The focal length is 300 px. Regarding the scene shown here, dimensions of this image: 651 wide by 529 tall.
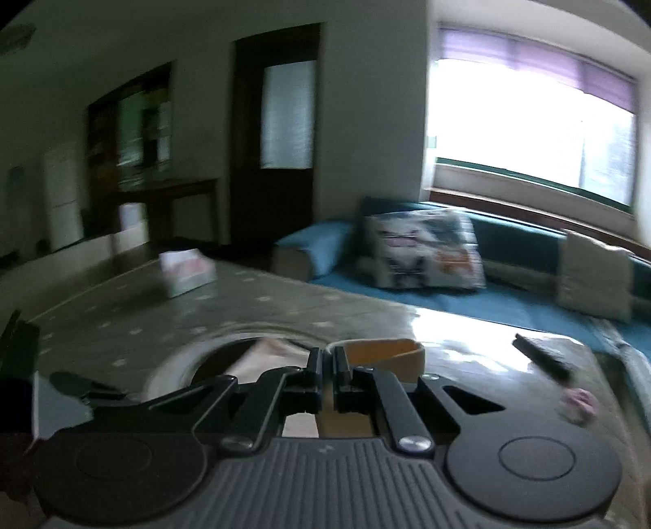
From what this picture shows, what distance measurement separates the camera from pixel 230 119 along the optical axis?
2220 mm

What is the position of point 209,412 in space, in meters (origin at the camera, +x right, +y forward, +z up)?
(-0.030, 0.069, -0.034)

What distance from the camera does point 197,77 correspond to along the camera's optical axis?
2184mm

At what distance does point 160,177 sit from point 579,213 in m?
3.95

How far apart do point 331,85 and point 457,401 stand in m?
2.29

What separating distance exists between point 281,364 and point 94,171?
4.73 metres

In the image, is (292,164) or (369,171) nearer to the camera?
(369,171)

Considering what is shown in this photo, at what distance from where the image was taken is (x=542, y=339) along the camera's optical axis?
497 mm

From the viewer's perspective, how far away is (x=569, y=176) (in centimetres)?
191.7

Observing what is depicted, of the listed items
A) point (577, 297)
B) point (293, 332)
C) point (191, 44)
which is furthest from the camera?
point (191, 44)

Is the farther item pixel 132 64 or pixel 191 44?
pixel 132 64

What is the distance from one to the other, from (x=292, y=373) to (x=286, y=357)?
378 mm

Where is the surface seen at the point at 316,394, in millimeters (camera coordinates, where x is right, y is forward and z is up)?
(-3, 96, -37)

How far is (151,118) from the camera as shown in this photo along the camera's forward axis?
2.67 meters

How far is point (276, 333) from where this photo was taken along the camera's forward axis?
53.4 cm

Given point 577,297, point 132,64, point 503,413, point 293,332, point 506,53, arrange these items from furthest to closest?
point 132,64 > point 506,53 > point 577,297 > point 293,332 > point 503,413

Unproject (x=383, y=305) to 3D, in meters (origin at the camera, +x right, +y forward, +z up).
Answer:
(0.124, 0.645, -0.051)

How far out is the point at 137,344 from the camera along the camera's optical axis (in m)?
0.46

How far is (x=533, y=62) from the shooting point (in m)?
1.60

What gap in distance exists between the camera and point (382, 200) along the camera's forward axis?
6.306 feet

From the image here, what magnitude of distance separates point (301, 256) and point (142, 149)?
2.88 m

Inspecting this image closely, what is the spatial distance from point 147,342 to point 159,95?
335.0 centimetres

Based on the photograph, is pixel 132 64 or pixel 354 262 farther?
pixel 132 64
